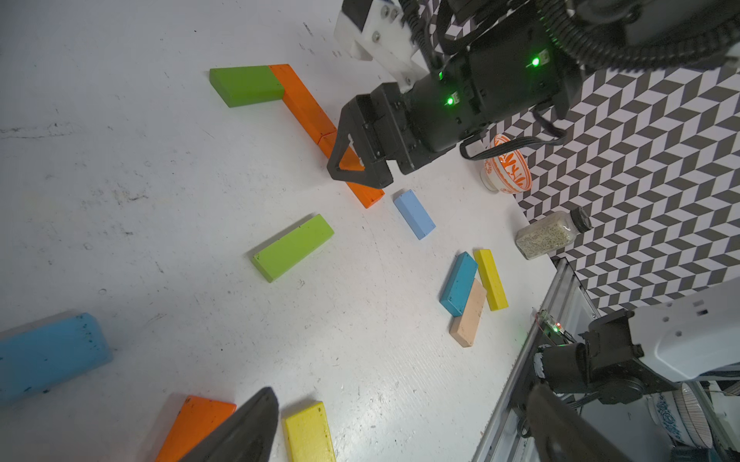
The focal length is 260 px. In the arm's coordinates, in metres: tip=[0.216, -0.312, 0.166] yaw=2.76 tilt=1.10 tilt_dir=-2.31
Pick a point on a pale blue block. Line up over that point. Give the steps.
Pale blue block: at (407, 203)
Spot straight below the gripper: (285, 397)
Error right in the image ≈ 0.110 m
Error up in the image ≈ 0.213 m
Image right, in the arm's axes = (cos(yaw), sin(yaw)) = (cos(2.76), sin(2.76)) = (-0.928, 0.372)
Image up, in the arm's axes = (-sin(yaw), cos(yaw)) = (-0.372, -0.928)
Move = error right × image right + error up × image up = 0.110 × (-0.928, 0.372) + 0.213 × (-0.372, -0.928) = (-0.181, -0.157) m
Target = tip + move = (0.216, -0.312) + (-0.181, -0.157) = (0.035, -0.469) m
Distance to move = √((-0.181)² + (-0.157)²) = 0.240 m
Lined up before moving (within 0.02 m)? 0.240 ≥ 0.02, so no
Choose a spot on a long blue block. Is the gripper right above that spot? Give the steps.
Long blue block: at (453, 300)
Spot straight below the gripper: (285, 397)
Error right in the image ≈ 0.183 m
Error up in the image ≈ 0.103 m
Image right, in the arm's axes = (cos(yaw), sin(yaw)) = (cos(2.76), sin(2.76)) = (-0.928, 0.372)
Image up, in the arm's axes = (-sin(yaw), cos(yaw)) = (-0.372, -0.928)
Move = error right × image right + error up × image up = 0.183 × (-0.928, 0.372) + 0.103 × (-0.372, -0.928) = (-0.208, -0.028) m
Target = tip + move = (0.216, -0.312) + (-0.208, -0.028) = (0.008, -0.340) m
Distance to move = √((-0.208)² + (-0.028)²) = 0.210 m
Lined up (within 0.02 m)? 0.210 ≥ 0.02, so no
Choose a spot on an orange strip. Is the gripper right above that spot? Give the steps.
Orange strip: at (204, 414)
Spot straight below the gripper: (285, 397)
Error right in the image ≈ -0.051 m
Error up in the image ≈ -0.009 m
Image right, in the arm's axes = (cos(yaw), sin(yaw)) = (cos(2.76), sin(2.76)) = (-0.928, 0.372)
Image up, in the arm's axes = (-sin(yaw), cos(yaw)) = (-0.372, -0.928)
Move = error right × image right + error up × image up = -0.051 × (-0.928, 0.372) + (-0.009) × (-0.372, -0.928) = (0.051, -0.011) m
Target = tip + move = (0.216, -0.312) + (0.051, -0.011) = (0.267, -0.323) m
Distance to move = √(0.051² + (-0.011)²) = 0.052 m
Lined up (within 0.02 m)? 0.052 ≥ 0.02, so no
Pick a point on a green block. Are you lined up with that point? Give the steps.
Green block: at (301, 241)
Spot straight below the gripper: (285, 397)
Error right in the image ≈ -0.013 m (measured in the arm's xy plane; from this camera angle, the point appears right of the landing spot)
Error up in the image ≈ 0.120 m
Image right, in the arm's axes = (cos(yaw), sin(yaw)) = (cos(2.76), sin(2.76)) = (-0.928, 0.372)
Image up, in the arm's axes = (-sin(yaw), cos(yaw)) = (-0.372, -0.928)
Move = error right × image right + error up × image up = -0.013 × (-0.928, 0.372) + 0.120 × (-0.372, -0.928) = (-0.033, -0.116) m
Target = tip + move = (0.216, -0.312) + (-0.033, -0.116) = (0.183, -0.428) m
Distance to move = √((-0.033)² + (-0.116)²) = 0.121 m
Lined up (within 0.02 m)? 0.121 ≥ 0.02, so no
